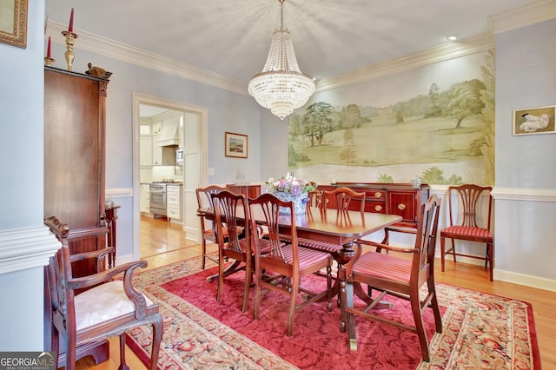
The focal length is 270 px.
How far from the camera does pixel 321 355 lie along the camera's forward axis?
5.52 feet

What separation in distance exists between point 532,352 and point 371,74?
3.79 metres

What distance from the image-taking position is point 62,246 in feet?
3.73

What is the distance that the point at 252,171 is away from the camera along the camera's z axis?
5.41m

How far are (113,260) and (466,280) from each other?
3689 mm

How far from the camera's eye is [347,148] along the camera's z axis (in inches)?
178

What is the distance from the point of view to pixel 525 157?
9.04 ft

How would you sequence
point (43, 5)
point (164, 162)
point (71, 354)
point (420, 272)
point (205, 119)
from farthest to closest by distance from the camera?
1. point (164, 162)
2. point (205, 119)
3. point (420, 272)
4. point (71, 354)
5. point (43, 5)

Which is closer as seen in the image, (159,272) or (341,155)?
(159,272)

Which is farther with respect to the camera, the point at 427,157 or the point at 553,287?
the point at 427,157

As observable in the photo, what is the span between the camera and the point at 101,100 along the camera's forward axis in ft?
6.06

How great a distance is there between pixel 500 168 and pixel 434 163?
0.86 metres

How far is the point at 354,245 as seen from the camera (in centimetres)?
208

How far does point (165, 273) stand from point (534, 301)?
371 centimetres

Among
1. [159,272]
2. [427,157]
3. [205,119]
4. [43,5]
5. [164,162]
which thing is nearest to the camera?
[43,5]

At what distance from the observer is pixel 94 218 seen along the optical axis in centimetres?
182

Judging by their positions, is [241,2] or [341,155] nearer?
[241,2]

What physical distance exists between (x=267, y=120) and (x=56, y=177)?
4.13 m

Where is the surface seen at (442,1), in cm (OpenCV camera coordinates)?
(161, -180, 261)

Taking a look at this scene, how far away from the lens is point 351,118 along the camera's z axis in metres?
4.47

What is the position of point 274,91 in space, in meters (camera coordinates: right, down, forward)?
(-0.04, -0.96, 2.74)

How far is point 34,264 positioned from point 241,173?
4.33 meters

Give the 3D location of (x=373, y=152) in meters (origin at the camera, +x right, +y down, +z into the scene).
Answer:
(1.52, -0.52, 4.25)
